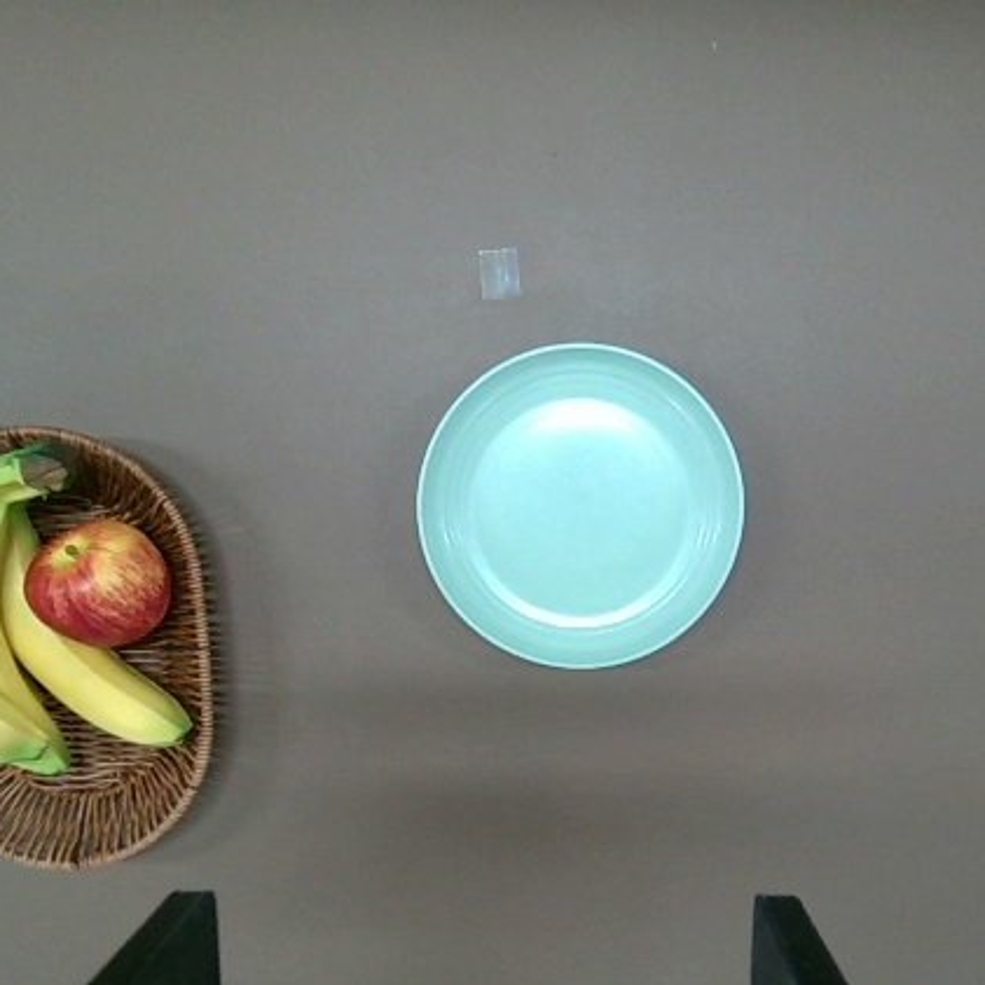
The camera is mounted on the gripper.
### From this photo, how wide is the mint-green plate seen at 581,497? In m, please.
Looks like 0.196m.

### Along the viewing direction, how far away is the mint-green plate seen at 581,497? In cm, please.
Around 57.0cm.

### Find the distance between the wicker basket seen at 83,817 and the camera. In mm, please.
Around 588mm.

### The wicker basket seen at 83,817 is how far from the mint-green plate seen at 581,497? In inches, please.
Best guess: 15.2in.

